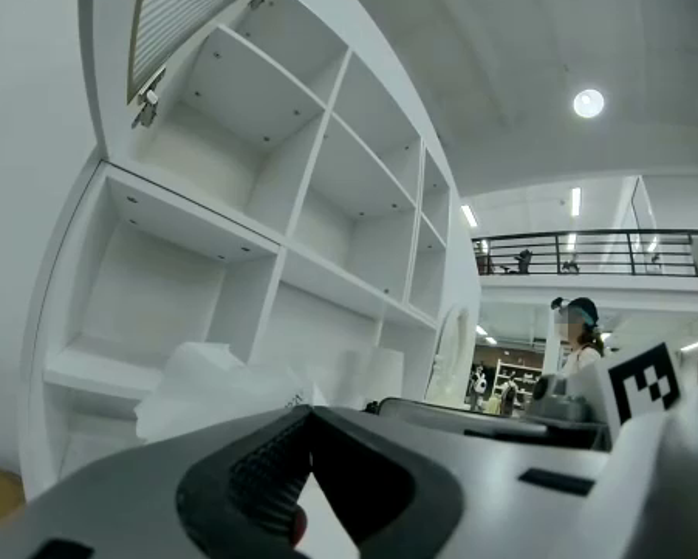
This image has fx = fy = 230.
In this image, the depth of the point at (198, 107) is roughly 0.479 meters.
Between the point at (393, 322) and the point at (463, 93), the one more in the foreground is the point at (393, 322).
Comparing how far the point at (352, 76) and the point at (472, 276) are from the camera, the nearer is the point at (352, 76).
